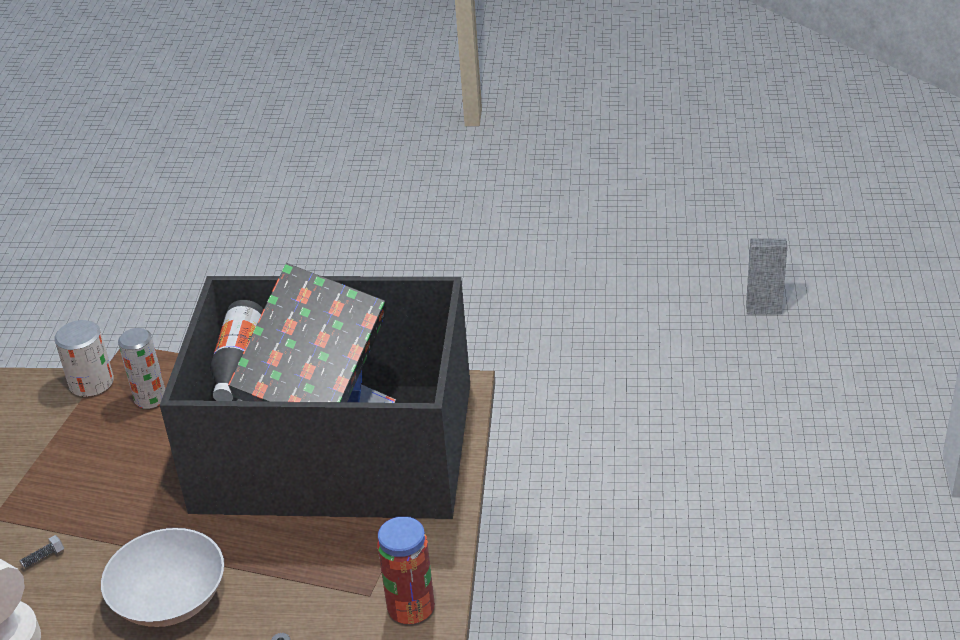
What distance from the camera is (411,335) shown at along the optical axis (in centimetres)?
237.6

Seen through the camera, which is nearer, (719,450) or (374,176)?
(719,450)

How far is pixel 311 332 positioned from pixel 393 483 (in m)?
0.249

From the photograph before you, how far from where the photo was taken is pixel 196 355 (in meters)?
2.257

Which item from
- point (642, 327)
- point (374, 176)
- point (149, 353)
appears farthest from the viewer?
point (374, 176)

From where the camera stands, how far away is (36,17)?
519.9cm

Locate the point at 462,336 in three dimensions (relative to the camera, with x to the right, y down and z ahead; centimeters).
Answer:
(-2.7, 2.6, 232.6)

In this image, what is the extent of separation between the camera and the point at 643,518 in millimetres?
3201

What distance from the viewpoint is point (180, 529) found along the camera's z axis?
2156mm

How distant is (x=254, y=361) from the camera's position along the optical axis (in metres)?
2.161

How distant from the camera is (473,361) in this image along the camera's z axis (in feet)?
11.926

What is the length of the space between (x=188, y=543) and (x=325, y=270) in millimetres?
1856

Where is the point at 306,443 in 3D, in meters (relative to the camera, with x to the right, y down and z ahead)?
(-0.247, 0.176, 2.139)

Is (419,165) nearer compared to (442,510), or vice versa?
(442,510)

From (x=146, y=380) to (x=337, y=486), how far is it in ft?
1.362

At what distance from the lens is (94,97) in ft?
15.560

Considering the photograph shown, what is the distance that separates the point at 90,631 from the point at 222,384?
39.5 centimetres
